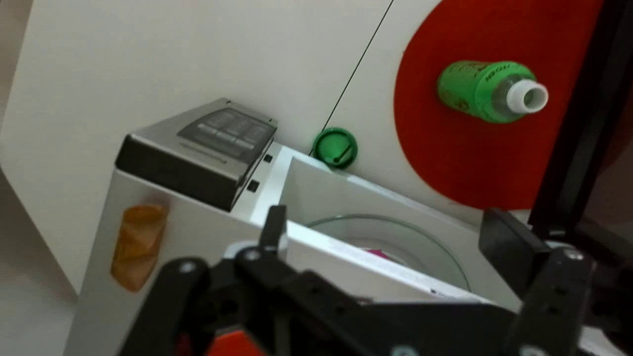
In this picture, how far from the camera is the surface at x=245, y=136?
15.5 inches
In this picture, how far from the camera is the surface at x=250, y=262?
4.4 inches
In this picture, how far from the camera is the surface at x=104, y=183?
23.4 inches
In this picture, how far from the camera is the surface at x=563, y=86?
22.0 inches
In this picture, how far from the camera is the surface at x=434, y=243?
21.9 inches
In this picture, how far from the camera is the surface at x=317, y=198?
21.5 inches
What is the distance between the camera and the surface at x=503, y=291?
22.6 inches
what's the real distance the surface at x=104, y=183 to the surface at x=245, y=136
13.4 inches
